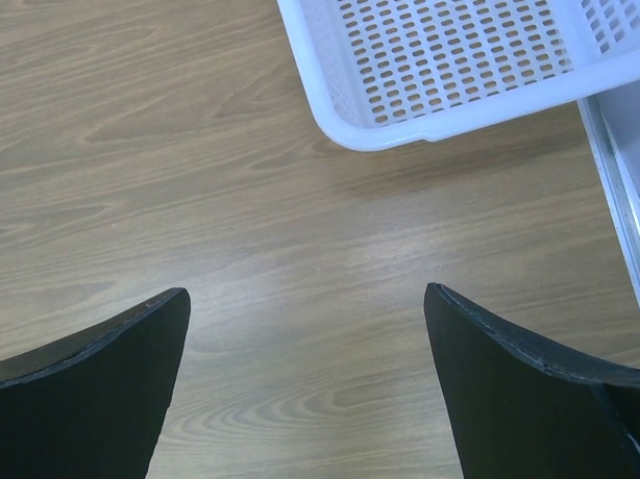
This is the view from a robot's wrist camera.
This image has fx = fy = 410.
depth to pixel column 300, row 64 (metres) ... 0.26
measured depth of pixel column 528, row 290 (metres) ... 0.33
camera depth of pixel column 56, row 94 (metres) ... 0.41
